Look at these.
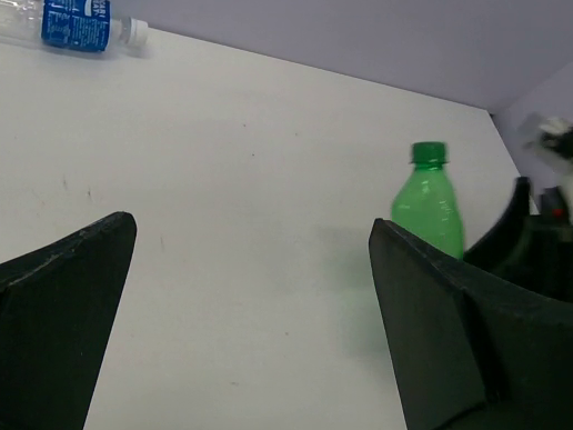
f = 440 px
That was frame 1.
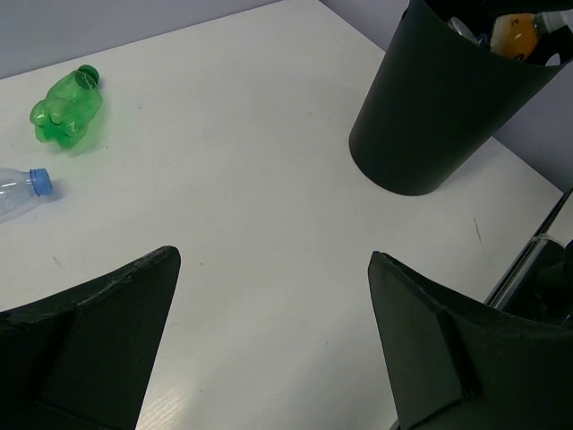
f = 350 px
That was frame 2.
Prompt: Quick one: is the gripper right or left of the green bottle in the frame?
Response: Right.

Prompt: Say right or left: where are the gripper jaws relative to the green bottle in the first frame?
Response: Left.

